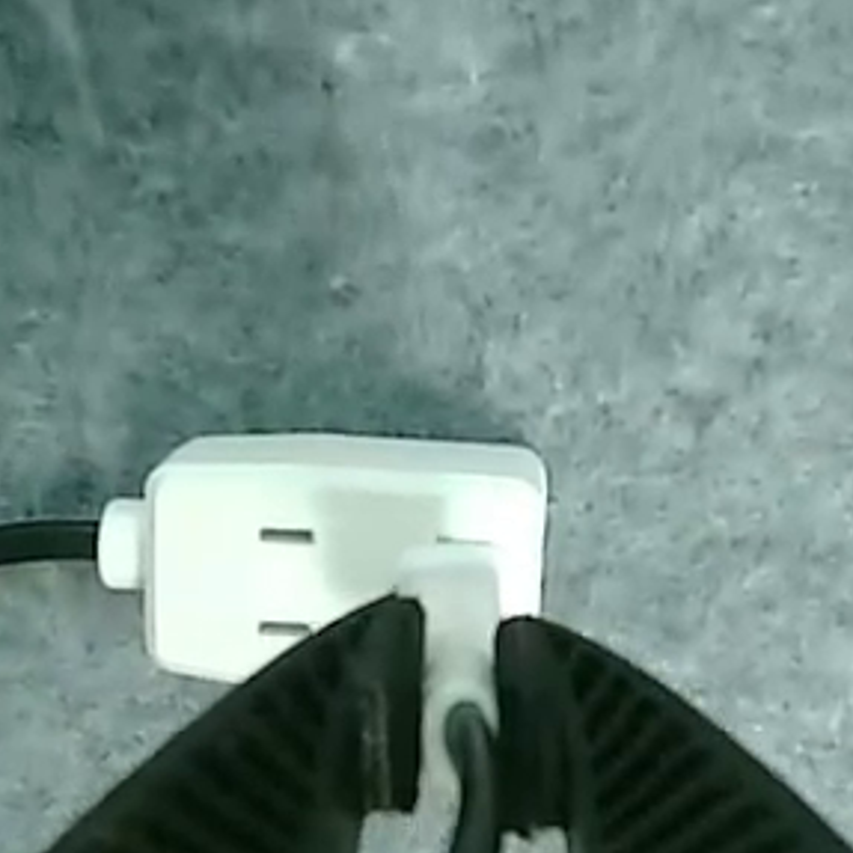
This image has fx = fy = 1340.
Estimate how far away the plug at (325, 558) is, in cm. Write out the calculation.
True span ≈ 5.4 cm
Opposite edges: (99, 558), (542, 558)
Apparent span = 542 - 99 = 443 px
Distance = focal length · true span / apparent span = 1340 · 5.4 / 443 = 16.3 cm
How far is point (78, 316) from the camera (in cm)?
17.6
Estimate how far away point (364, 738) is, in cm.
11.1
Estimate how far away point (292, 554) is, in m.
0.152
